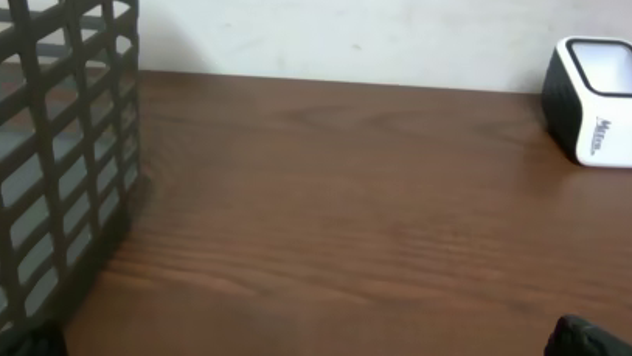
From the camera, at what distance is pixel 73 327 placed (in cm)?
29.8

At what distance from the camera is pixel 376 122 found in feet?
1.74

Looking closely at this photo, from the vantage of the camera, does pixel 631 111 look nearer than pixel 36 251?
No

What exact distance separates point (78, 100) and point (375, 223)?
23.2 cm

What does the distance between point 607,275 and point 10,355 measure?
0.38 m

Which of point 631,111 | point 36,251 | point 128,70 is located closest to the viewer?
point 36,251

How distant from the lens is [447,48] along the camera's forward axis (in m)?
0.58

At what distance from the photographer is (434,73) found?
1.956 ft

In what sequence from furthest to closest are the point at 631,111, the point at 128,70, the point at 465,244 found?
the point at 631,111, the point at 465,244, the point at 128,70

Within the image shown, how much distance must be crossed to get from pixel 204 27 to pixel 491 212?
368 millimetres

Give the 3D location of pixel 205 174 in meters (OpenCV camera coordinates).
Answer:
(-0.096, -0.003, 0.435)

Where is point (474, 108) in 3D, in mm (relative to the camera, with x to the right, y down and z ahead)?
(178, -79, 572)

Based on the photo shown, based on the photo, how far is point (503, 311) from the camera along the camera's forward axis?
32.6cm

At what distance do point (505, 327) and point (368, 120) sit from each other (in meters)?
0.27

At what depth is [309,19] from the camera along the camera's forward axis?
22.04 inches

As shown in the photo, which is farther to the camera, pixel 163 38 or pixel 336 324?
pixel 163 38

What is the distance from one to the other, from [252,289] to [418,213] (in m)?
0.15

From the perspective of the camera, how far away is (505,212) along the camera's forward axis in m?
0.41

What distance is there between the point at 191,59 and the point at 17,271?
1.336 feet

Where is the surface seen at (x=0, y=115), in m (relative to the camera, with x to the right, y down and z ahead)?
(-0.120, -0.024, 0.188)

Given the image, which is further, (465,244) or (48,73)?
(465,244)

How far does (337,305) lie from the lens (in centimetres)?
32.3

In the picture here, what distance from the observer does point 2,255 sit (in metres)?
0.21
